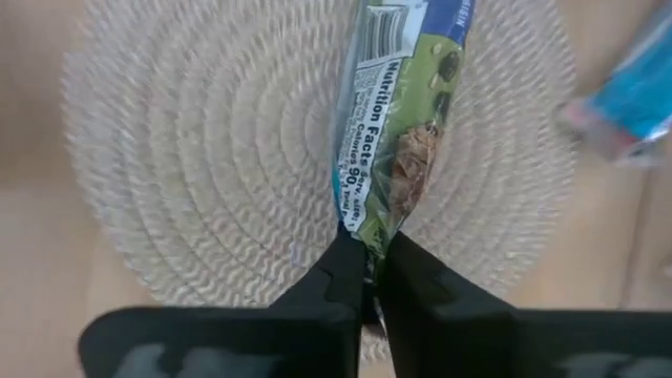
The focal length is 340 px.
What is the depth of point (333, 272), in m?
0.073
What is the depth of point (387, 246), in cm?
8.9
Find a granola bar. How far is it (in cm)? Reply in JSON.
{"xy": [404, 117], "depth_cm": 9.4}
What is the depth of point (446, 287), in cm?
6.7
